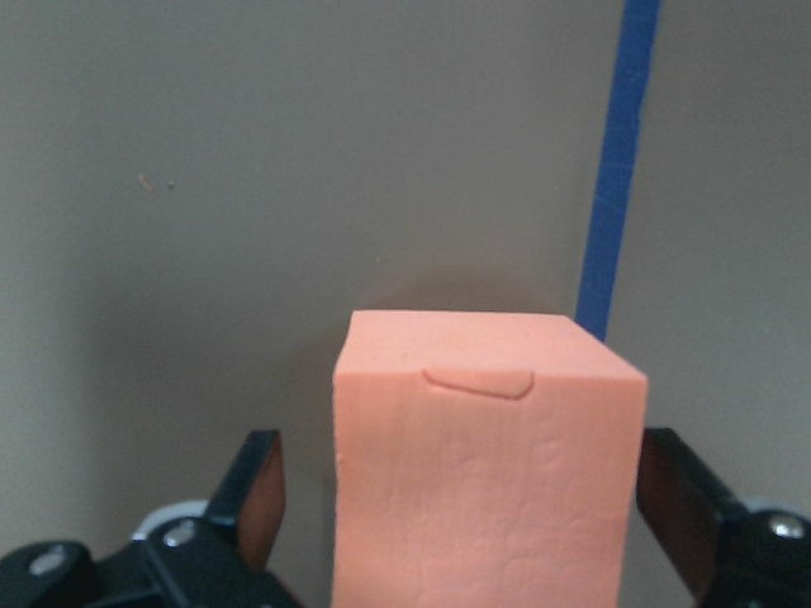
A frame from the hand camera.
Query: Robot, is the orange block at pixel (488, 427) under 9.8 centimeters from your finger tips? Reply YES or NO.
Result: YES
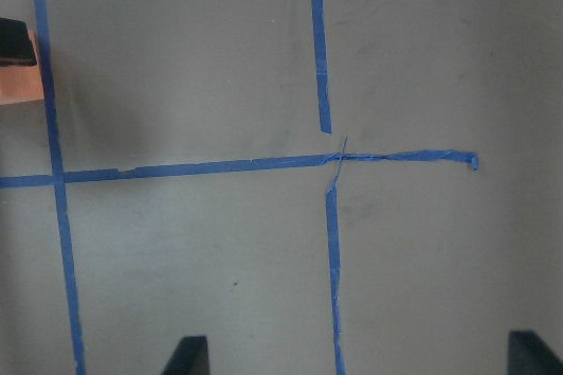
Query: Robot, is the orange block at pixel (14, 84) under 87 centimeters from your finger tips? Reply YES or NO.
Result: YES
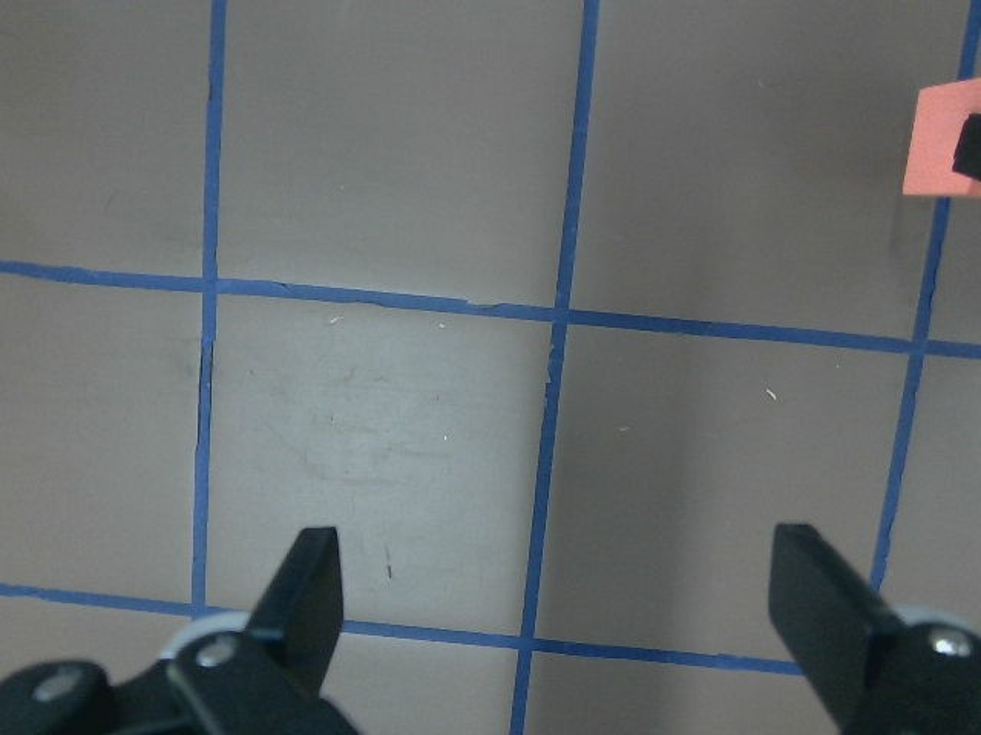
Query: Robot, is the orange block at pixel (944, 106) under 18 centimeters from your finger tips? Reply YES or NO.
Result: NO
